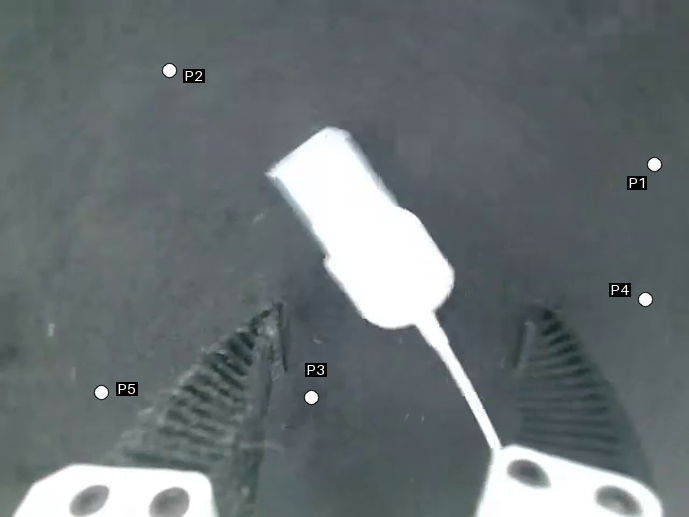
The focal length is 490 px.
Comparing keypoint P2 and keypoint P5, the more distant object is keypoint P5.
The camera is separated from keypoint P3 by 141 mm.
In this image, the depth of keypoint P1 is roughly 124 mm.
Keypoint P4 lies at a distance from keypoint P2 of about 137 mm.
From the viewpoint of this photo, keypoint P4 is 138 mm away.
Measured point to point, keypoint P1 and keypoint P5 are 157 mm apart.
